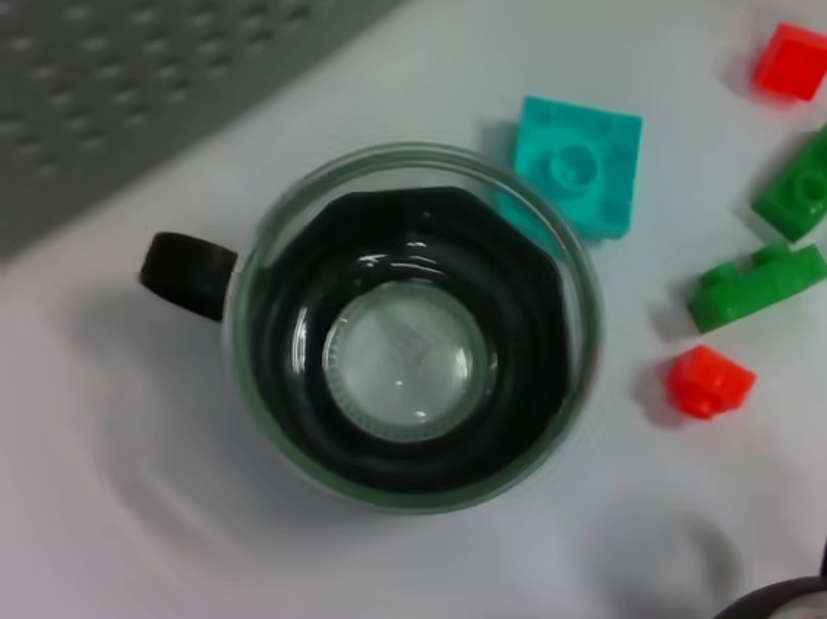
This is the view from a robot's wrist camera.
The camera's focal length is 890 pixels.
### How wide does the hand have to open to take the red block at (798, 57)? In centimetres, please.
1.7cm

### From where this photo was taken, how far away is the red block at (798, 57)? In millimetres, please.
239mm

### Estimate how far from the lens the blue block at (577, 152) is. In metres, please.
0.230m

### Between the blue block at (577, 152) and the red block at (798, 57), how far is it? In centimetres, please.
6.6cm

